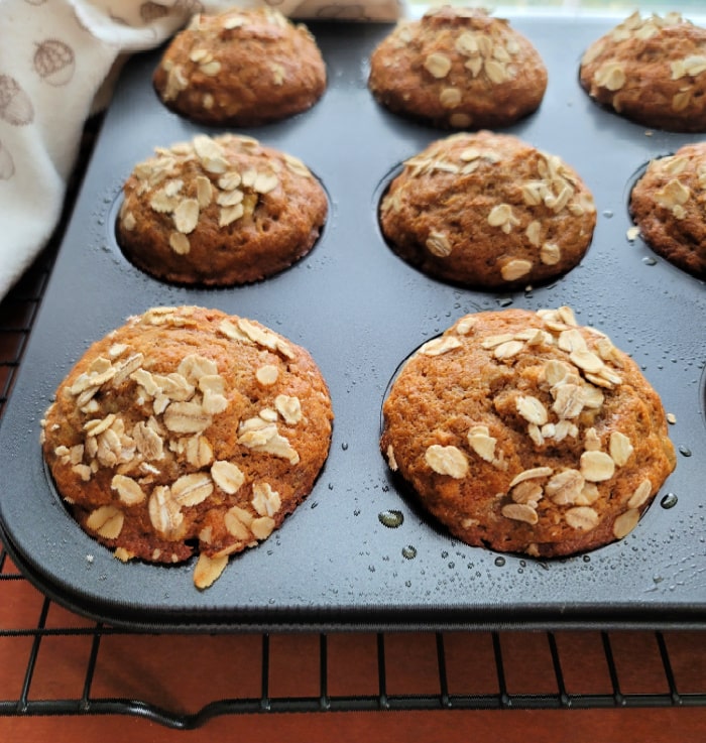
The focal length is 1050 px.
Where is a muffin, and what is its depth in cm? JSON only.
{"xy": [527, 434], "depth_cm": 25.5}
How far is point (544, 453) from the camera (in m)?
0.255
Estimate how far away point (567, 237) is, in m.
0.300
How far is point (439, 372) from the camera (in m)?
0.270
